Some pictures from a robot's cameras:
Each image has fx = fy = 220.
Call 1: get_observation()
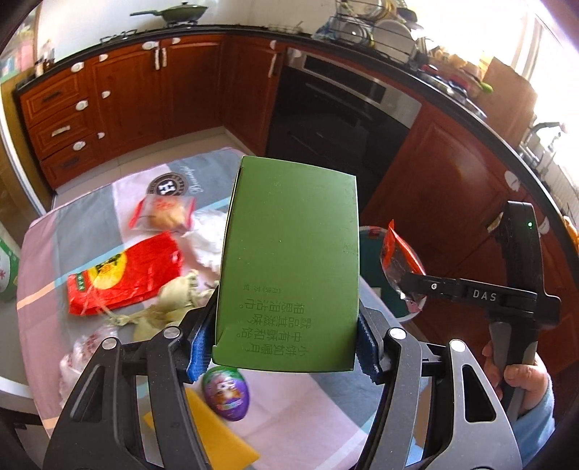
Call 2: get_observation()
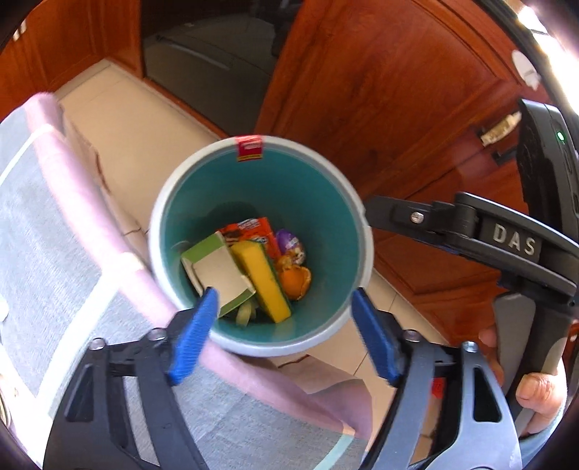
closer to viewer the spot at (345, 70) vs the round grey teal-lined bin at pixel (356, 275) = round grey teal-lined bin at pixel (356, 275)
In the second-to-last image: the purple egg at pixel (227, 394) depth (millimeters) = 186
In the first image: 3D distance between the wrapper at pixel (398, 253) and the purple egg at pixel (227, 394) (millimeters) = 237
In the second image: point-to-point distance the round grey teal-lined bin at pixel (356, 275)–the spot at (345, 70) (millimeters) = 318
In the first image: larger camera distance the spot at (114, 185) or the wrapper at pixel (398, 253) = spot at (114, 185)
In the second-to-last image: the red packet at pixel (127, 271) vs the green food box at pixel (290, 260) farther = red packet
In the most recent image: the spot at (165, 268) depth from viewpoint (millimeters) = 171
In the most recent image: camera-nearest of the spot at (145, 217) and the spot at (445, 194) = spot at (445, 194)
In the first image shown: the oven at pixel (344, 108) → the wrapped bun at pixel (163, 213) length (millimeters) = 641
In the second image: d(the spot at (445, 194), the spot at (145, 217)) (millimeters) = 750
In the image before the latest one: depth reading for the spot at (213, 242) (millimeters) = 290
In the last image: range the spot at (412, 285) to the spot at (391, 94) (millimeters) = 549
